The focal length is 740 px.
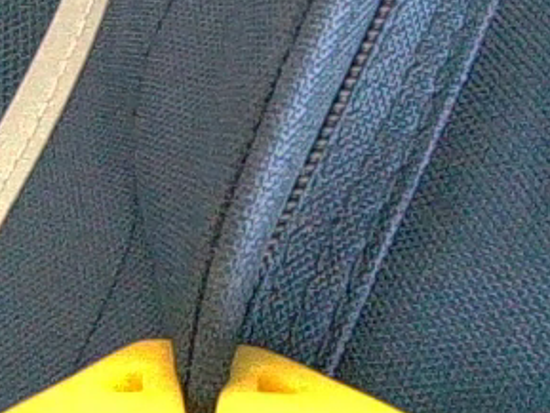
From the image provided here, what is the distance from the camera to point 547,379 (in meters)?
0.095

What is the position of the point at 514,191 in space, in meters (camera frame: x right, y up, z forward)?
(0.031, 0.002, 0.101)

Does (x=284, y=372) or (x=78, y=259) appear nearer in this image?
(x=284, y=372)

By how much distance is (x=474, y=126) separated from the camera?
0.102 metres

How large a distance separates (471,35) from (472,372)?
42 mm

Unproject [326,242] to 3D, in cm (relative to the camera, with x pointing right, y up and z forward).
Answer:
(0.6, -0.4, 9.4)

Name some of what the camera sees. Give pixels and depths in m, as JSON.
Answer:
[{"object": "zipper", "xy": [406, 35], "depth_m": 0.091}]

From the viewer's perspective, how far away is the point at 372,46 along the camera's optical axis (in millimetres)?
89

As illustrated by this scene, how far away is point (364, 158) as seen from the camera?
9.4cm

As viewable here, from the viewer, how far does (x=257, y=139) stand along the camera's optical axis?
8.5 centimetres

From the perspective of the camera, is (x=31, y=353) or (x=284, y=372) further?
(x=31, y=353)

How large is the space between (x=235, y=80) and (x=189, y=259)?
23 mm

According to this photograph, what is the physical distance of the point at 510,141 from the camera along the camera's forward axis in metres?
0.102

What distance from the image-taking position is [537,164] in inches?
3.99

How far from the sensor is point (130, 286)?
116 mm

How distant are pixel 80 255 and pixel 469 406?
0.196ft
